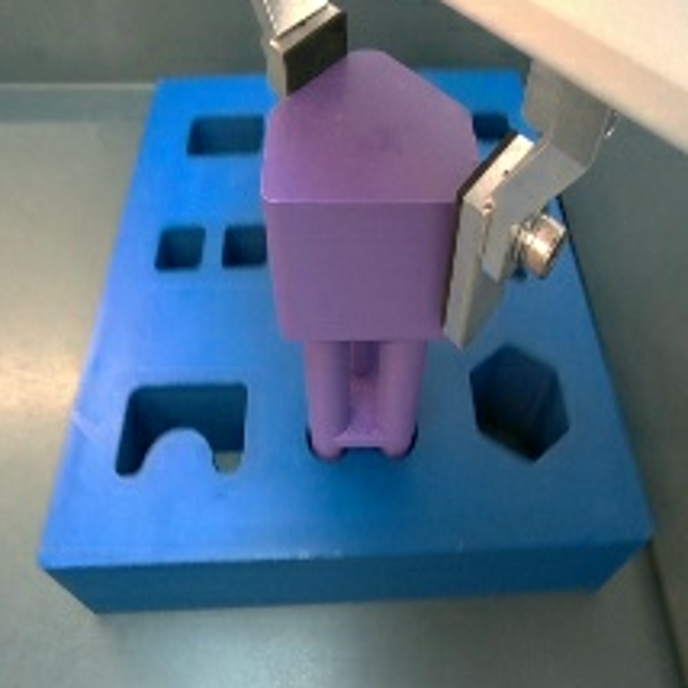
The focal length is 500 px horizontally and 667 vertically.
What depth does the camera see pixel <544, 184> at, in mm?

102 mm

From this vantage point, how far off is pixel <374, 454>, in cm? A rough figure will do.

20 cm

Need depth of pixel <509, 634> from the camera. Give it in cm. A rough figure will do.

21 cm

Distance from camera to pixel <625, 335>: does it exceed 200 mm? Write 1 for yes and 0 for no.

1

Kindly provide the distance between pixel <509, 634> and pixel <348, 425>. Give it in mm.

103 mm

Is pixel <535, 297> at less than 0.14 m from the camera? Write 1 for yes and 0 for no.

0

